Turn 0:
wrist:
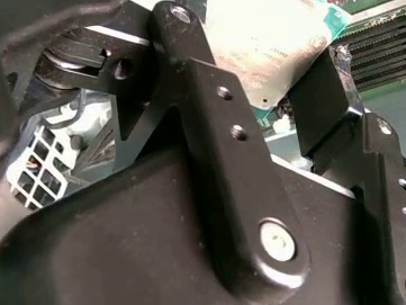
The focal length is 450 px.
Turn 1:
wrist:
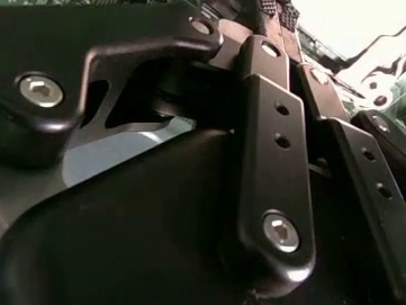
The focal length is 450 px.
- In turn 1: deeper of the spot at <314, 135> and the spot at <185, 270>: the spot at <314, 135>
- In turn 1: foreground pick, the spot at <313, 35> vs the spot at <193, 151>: the spot at <193, 151>
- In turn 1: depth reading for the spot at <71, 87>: 0.081 m
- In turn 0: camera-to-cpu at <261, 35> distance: 0.143 m
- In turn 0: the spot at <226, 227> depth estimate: 0.069 m
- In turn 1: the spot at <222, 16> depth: 0.148 m
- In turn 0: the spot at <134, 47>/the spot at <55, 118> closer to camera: the spot at <134, 47>
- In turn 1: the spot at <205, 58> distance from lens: 0.118 m
